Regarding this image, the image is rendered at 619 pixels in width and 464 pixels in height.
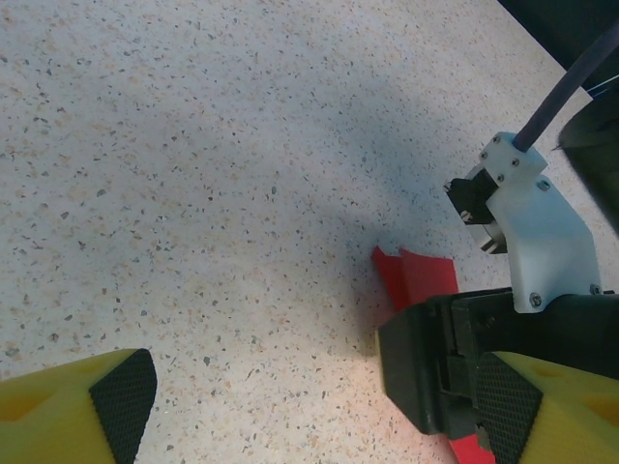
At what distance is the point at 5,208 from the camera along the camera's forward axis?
0.159 m

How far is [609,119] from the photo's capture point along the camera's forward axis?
91 millimetres

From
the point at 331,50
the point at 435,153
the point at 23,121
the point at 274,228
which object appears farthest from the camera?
the point at 435,153

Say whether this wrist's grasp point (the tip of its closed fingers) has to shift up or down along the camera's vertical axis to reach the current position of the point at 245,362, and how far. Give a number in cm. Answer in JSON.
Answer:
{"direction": "down", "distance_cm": 3.5}

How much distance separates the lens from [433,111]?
350 millimetres

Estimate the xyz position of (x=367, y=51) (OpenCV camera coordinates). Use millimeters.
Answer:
(49, -153, 318)

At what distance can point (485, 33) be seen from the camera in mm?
451

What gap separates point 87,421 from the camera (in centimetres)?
6.8

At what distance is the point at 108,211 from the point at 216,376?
0.318ft

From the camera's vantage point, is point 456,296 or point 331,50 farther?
point 331,50

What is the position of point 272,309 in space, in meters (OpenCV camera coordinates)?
(-0.021, 0.044, 0.213)

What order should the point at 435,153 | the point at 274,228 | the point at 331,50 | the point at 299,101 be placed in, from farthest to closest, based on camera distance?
the point at 435,153
the point at 331,50
the point at 299,101
the point at 274,228

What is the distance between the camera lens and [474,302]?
0.501 feet

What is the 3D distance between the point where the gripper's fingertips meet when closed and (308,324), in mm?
132

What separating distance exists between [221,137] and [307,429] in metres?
0.174

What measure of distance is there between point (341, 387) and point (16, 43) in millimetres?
246

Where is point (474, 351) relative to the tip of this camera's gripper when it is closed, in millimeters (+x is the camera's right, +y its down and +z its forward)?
(65, 14, 56)

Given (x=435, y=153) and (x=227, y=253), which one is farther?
(x=435, y=153)

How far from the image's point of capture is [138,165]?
193 mm

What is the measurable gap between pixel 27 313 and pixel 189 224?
0.079 meters

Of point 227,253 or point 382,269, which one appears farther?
point 382,269

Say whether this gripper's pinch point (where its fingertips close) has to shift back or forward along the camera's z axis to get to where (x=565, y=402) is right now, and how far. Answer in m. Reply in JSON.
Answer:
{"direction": "back", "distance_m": 0.029}

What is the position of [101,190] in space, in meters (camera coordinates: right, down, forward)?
(-0.101, -0.020, 0.181)

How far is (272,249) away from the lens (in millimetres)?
223

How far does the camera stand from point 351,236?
25.9 cm

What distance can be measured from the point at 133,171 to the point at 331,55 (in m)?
0.182

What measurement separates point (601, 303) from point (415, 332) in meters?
0.075
